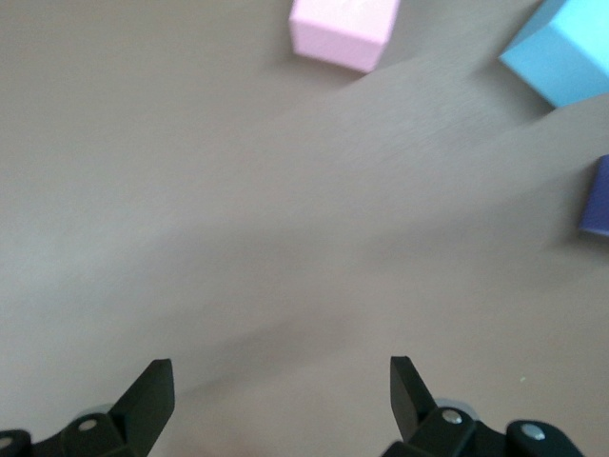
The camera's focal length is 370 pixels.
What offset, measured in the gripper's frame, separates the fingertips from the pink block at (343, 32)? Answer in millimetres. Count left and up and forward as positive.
-35, 173, 83
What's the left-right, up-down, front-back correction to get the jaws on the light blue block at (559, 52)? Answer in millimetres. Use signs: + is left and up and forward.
-170, 162, 83
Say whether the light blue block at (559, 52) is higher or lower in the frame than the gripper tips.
higher
